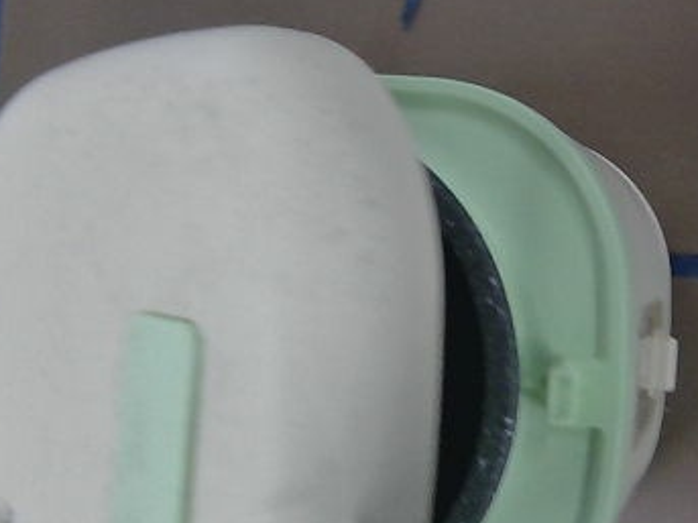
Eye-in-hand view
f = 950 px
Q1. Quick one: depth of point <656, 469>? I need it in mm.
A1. Around 377 millimeters

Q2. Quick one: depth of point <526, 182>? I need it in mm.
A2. Around 220 millimeters

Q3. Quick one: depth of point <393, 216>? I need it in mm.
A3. Around 189 millimeters

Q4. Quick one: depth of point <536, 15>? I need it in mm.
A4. Around 396 millimeters

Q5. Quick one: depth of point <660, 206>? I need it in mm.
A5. Around 373 millimeters

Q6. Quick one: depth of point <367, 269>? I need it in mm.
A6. Around 186 millimeters

